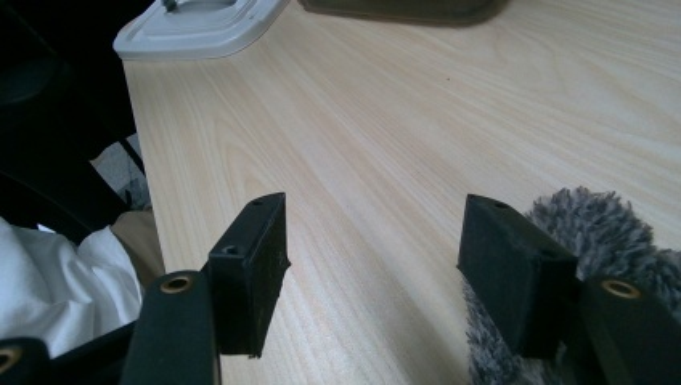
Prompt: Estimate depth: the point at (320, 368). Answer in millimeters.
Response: 144 mm

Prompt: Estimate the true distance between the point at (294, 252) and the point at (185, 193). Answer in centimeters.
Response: 10.6 cm

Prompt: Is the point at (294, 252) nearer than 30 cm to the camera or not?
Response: yes

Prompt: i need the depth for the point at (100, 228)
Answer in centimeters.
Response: 50.7 cm

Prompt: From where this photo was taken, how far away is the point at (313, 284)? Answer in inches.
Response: 6.6 in

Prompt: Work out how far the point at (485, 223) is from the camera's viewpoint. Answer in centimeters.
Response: 7.8 cm

